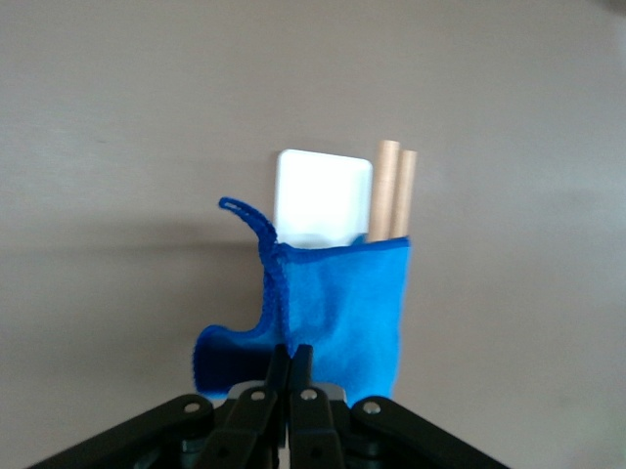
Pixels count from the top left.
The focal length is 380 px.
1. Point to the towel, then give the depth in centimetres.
[336, 313], 19.1 cm
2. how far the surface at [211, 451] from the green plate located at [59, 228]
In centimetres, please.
no green plate in this image
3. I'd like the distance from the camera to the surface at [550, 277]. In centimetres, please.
61.4 cm
